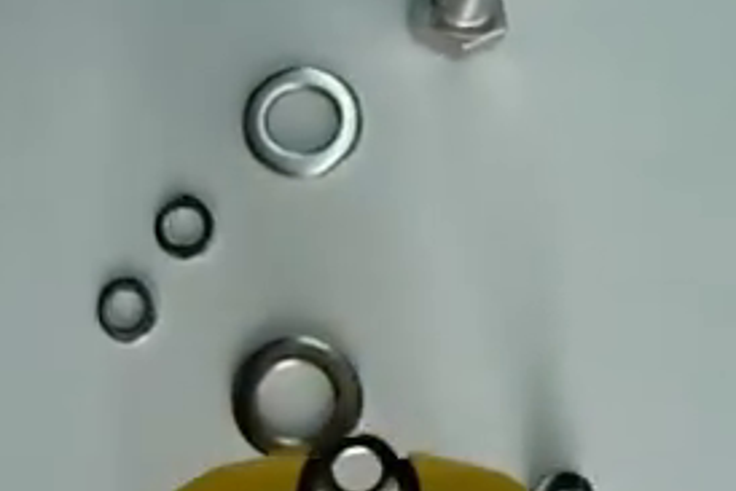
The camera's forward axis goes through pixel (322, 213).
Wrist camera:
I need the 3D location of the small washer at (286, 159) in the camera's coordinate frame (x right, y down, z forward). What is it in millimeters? [-14, -15, 164]
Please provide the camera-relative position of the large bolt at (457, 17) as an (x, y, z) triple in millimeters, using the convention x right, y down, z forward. [37, -58, 162]
